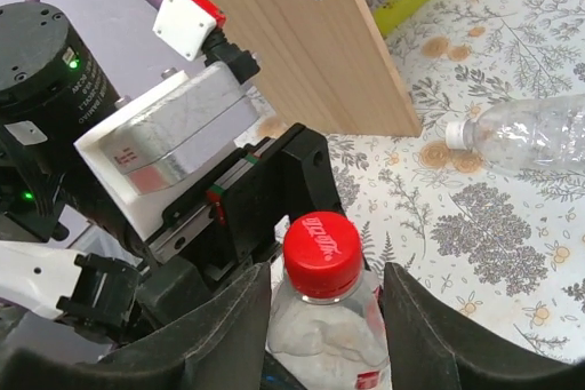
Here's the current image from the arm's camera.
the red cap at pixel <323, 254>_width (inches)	1.1
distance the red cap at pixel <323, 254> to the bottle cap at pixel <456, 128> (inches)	14.0
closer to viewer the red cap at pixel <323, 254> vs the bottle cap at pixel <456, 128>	red cap
